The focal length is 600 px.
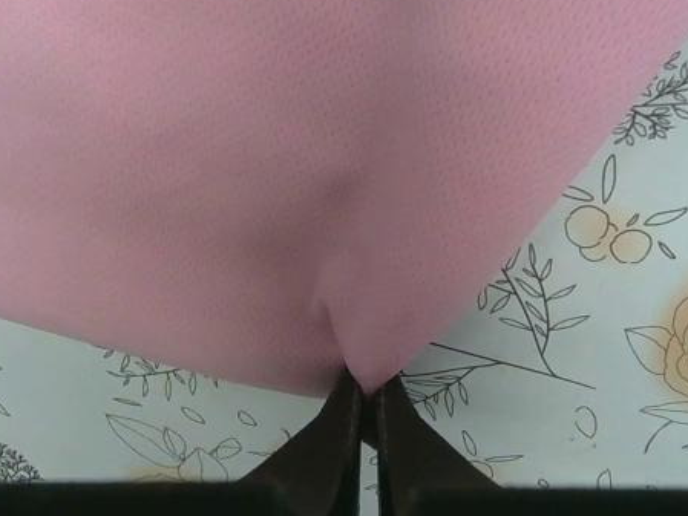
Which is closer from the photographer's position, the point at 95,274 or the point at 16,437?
the point at 95,274

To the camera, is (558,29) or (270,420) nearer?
(558,29)

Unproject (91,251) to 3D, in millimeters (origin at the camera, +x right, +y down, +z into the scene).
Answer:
(-57, -1, 139)

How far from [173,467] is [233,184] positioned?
3.81 inches

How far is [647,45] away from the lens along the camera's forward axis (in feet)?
0.34

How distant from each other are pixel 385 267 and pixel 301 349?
0.03m

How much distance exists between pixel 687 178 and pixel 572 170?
2.3cm

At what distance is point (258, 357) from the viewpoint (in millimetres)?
145

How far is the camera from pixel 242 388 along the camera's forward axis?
15.9 cm

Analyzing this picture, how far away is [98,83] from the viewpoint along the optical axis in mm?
121

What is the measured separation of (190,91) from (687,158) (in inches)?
3.78

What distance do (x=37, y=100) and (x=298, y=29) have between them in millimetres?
55

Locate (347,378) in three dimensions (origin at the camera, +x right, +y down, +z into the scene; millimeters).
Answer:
(1, 26, 130)

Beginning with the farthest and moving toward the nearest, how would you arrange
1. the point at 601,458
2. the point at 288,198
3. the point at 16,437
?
the point at 16,437 → the point at 601,458 → the point at 288,198

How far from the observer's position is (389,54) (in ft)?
0.36

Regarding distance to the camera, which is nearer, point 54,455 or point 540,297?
point 540,297

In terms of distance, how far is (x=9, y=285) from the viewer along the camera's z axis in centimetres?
14.5

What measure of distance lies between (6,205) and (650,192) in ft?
0.45

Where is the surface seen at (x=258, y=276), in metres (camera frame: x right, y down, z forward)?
(-0.019, 0.004, 0.137)

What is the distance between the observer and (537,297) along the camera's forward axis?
0.13 meters

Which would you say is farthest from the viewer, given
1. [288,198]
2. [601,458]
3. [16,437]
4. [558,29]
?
[16,437]

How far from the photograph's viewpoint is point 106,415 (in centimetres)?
17.2

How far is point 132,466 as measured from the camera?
0.18 m
